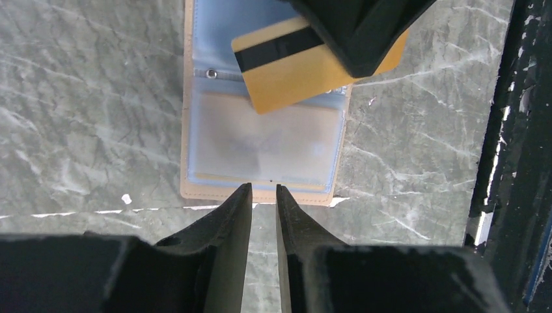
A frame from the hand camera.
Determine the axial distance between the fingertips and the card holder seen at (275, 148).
Roughly 1.7 inches.

